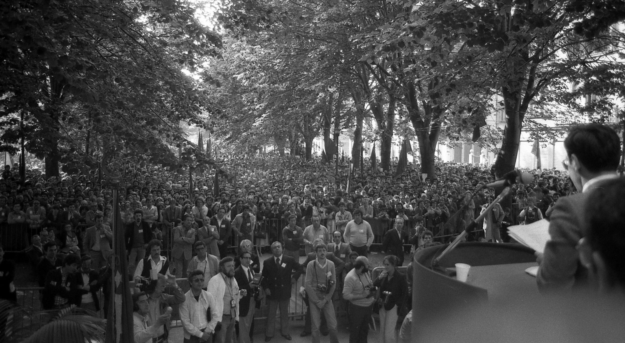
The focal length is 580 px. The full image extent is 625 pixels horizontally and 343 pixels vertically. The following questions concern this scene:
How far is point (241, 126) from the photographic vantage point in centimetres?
2836

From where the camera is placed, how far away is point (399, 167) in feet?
124

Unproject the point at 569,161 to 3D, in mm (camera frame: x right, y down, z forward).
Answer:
(917, -37, 2062)

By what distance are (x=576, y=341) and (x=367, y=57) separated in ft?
30.5

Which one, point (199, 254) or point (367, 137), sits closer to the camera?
point (199, 254)

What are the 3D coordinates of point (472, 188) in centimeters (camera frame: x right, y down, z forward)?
(649, 71, 2348)

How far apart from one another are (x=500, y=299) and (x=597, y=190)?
1.53 feet

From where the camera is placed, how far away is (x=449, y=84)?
11.8m

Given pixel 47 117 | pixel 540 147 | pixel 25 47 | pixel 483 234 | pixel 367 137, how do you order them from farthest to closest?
pixel 540 147
pixel 367 137
pixel 483 234
pixel 47 117
pixel 25 47

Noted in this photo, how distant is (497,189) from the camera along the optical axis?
2.72m

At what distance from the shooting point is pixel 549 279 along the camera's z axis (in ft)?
5.67

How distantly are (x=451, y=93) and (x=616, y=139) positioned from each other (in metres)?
11.6

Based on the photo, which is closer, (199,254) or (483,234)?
(199,254)

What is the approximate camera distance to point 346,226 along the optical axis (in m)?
13.1

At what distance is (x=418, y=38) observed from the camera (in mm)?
9898

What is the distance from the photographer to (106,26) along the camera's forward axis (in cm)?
1114

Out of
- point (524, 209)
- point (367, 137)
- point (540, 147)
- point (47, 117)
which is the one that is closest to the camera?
point (47, 117)

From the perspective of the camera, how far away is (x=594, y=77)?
15000mm

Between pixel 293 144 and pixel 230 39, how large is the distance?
20.1 metres

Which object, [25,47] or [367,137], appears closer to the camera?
[25,47]

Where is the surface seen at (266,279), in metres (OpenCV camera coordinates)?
(-0.77, 1.81, 9.66)

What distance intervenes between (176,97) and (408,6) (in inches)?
225

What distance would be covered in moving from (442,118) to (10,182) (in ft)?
61.3
